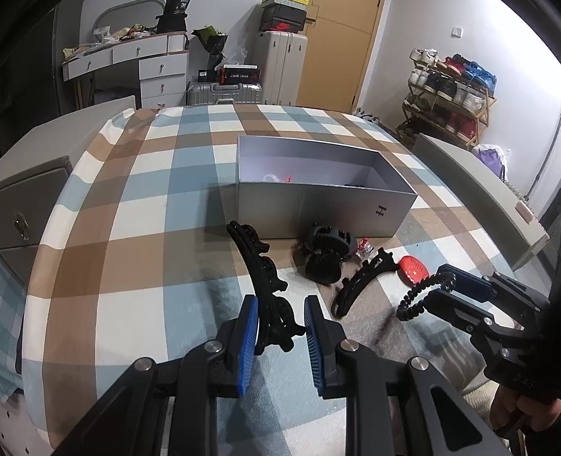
**Question:** How far is the spot at (175, 248) from where the picture was taken? Spell it out.
**Answer:** One hundred ninety-eight millimetres

**Question:** The spot at (278, 325) vs the spot at (99, 178), which is nearer the lens?
**Answer:** The spot at (278, 325)

**Question:** distance from the spot at (278, 325) to the spot at (99, 178)? Spell it out.
**Answer:** Three hundred twenty-seven millimetres

